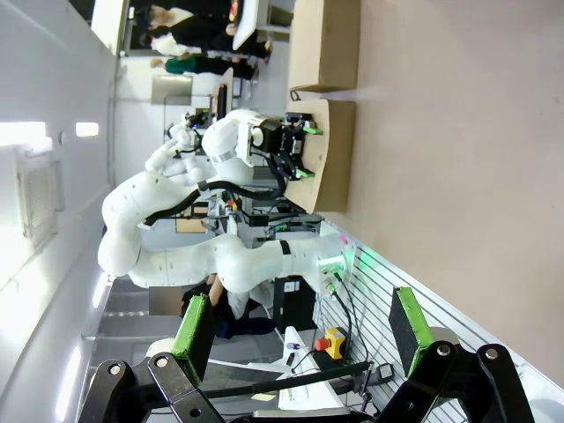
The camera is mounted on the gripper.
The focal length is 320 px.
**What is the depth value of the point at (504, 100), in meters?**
0.308 m

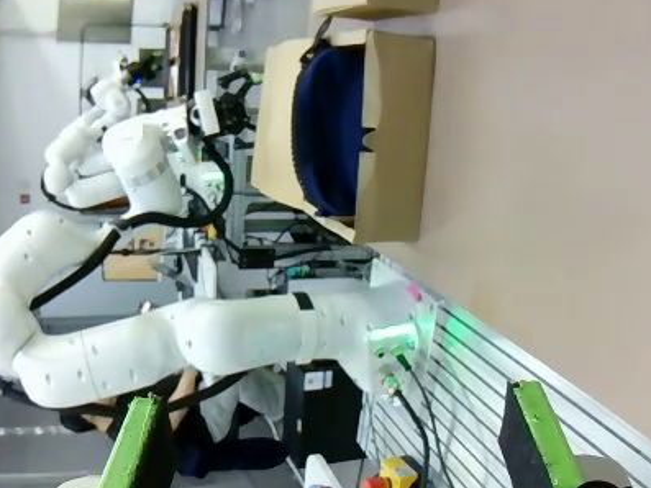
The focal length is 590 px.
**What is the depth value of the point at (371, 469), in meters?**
1.158 m

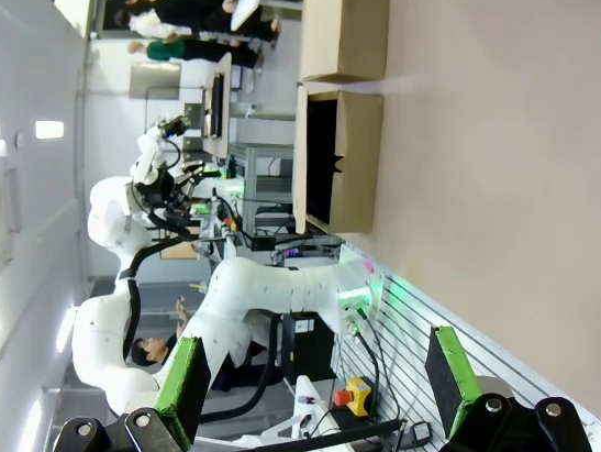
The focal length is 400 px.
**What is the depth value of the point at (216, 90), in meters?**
2.348 m

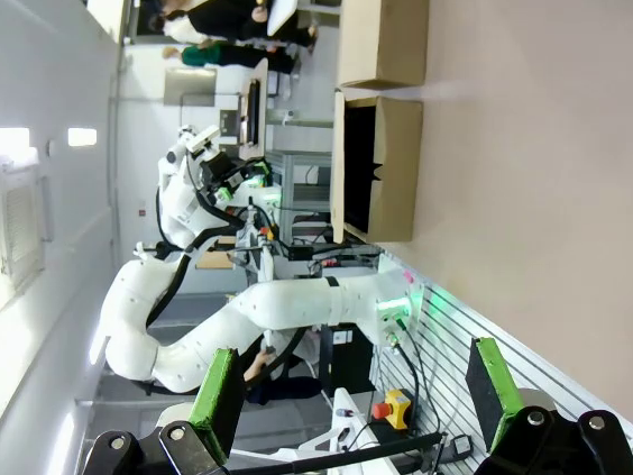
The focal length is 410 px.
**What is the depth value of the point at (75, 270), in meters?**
3.524 m

